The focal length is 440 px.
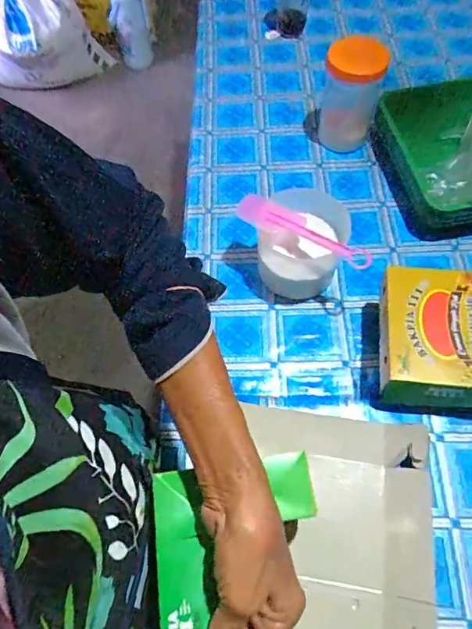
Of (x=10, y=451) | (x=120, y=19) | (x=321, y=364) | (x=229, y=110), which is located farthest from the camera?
(x=120, y=19)

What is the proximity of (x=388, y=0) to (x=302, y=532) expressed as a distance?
982 mm

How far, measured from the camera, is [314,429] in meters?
0.53

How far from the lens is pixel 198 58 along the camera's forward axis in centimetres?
102.3

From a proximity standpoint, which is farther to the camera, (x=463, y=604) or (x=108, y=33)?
(x=108, y=33)

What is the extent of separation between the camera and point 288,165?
31.62 inches

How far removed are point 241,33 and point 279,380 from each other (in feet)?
2.74

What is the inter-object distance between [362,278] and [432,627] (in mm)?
434

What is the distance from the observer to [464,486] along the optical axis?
512 millimetres

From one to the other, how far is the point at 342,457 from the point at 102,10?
214.2cm

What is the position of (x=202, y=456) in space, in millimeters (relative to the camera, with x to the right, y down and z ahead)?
(-24, 102, 317)

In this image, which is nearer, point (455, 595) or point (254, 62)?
point (455, 595)

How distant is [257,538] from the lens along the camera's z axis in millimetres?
286

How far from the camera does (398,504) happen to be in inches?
19.01

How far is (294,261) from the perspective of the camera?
0.60 m

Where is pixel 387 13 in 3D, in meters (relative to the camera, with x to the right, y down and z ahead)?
(0.311, -0.617, 0.908)

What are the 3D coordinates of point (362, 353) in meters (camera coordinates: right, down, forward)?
(0.180, 0.056, 0.626)

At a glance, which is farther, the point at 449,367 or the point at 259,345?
the point at 259,345

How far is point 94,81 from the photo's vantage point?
2012mm

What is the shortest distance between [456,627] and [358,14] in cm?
108.3

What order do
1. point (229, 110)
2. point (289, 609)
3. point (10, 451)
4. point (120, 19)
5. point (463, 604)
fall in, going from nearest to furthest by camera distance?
point (10, 451) → point (289, 609) → point (463, 604) → point (229, 110) → point (120, 19)

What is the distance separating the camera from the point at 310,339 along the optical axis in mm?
645

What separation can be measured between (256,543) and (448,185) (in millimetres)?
646
